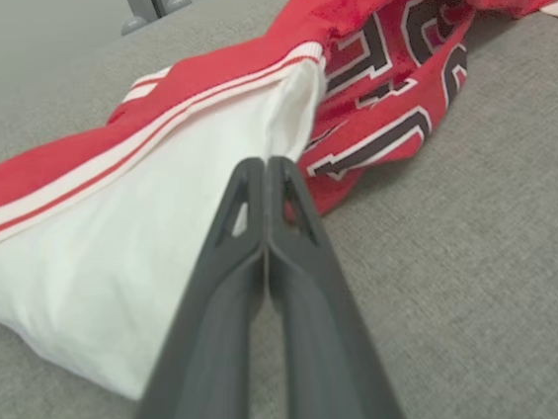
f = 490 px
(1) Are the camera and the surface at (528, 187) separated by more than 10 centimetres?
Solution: yes
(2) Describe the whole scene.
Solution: A crumpled red and white garment with striped trim and dark, white-outlined lettering lies across a grey textured surface. The dark jaws of a gripper reach in from the bottom of the view, with their tips together. A bit of another grey object shows at the top edge.
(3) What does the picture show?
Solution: A gripper's closed dark jaws are in front of a red and white garment lying on a grey textured surface.
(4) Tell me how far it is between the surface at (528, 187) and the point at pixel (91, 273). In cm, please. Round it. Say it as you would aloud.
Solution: sixteen centimetres
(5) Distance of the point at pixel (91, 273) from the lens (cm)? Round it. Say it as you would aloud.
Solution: fifteen centimetres
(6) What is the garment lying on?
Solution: A grey textured surface
